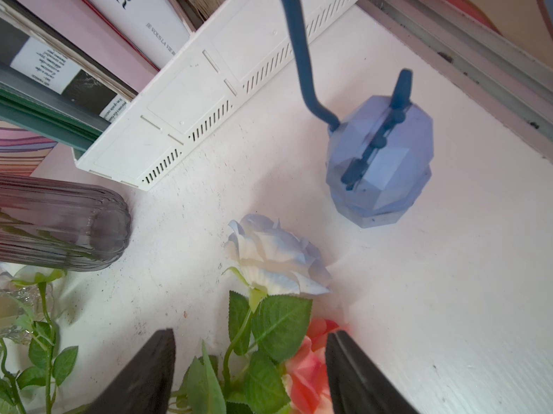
[request] If the blue block near (x=379, y=164) and the loose white rose near (x=275, y=259) traded places in a tray, with the blue block near (x=379, y=164) moving to where the loose white rose near (x=275, y=259) is, which way in the image would the blue block near (x=379, y=164) move, left or right?
[reply] left
[request] If you walked around to the far side and faced the camera, would the blue block near (x=379, y=164) be on your right or left relative to the loose white rose near (x=275, y=259)?
[reply] left
[request] Viewed upside down, would the loose white rose near (x=275, y=259) look lower in the photo than the blue block near (x=379, y=164)?
[reply] no
